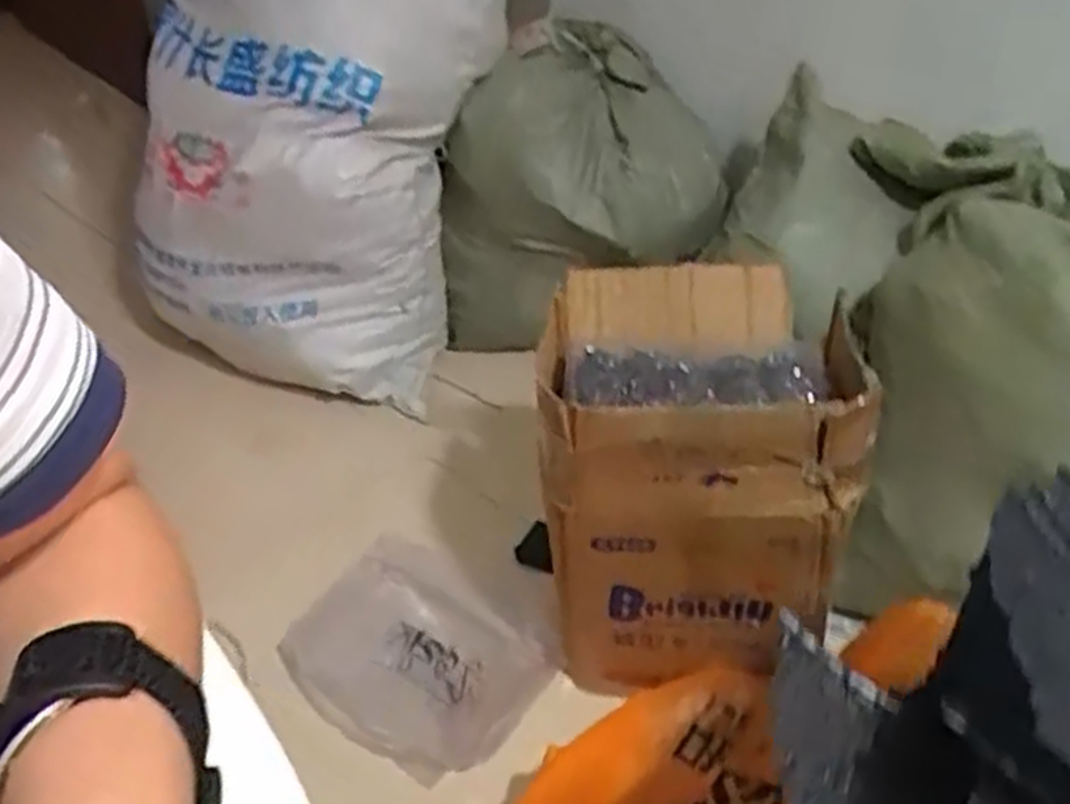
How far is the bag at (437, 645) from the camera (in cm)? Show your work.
Endpoints: (331, 585), (515, 727)
True size ≈ 29.0 cm
Size in pixels = √((515 - 331)² + (727 - 585)²) = 232 px
Focal length ≈ 990 px
Depth = focal length · true size / size in pixels = 990 · 29.0 / 232 = 123.8 cm
